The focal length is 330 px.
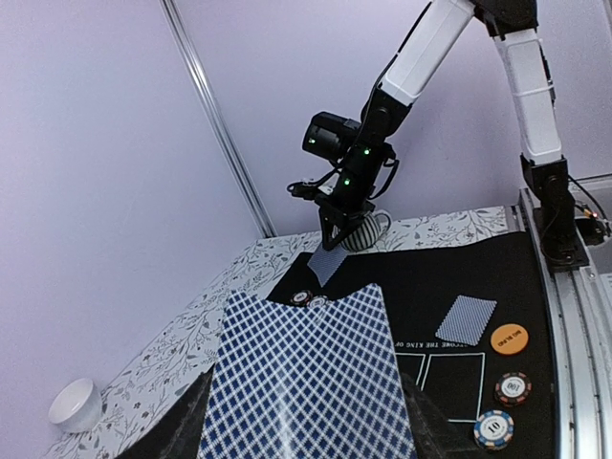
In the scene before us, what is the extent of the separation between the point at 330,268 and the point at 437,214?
1.135ft

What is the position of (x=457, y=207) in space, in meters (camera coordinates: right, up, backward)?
(0.370, 0.044, -0.724)

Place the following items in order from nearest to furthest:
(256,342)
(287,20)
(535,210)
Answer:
(256,342) < (535,210) < (287,20)

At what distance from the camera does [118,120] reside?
25.50 inches

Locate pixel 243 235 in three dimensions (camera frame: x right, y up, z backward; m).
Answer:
(-0.179, -0.030, -0.962)

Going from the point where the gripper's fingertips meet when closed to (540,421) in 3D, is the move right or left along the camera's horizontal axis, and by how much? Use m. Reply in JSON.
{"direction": "right", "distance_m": 0.232}

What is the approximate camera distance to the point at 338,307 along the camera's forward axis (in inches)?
4.46

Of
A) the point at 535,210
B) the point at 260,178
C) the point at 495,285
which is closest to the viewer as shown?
the point at 495,285

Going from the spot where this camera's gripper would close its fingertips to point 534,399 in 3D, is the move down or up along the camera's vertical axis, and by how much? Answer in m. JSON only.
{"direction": "down", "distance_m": 0.127}

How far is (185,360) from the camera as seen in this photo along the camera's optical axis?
21.94 inches

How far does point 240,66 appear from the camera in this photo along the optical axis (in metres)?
0.798

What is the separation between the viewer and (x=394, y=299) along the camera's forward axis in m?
0.499

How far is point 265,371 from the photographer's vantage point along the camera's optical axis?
91 millimetres

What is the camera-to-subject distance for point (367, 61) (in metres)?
0.655

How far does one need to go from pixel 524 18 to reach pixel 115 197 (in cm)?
79.5

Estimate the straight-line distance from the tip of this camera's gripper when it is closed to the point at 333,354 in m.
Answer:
0.015

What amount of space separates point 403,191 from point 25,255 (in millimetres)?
840

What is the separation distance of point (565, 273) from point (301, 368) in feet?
1.547

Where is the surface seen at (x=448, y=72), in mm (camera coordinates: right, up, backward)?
(306, 323, -588)

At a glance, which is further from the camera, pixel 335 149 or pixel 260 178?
pixel 260 178

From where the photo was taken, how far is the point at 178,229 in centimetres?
77.0

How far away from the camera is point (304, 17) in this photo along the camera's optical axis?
66.1cm

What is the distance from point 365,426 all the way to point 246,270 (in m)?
0.770

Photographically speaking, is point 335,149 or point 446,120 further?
point 446,120

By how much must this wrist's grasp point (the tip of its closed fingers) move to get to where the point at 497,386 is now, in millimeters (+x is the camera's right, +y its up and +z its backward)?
(207, -120, -182)

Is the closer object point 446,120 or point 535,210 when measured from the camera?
point 535,210

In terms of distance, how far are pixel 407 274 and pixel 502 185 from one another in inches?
13.51
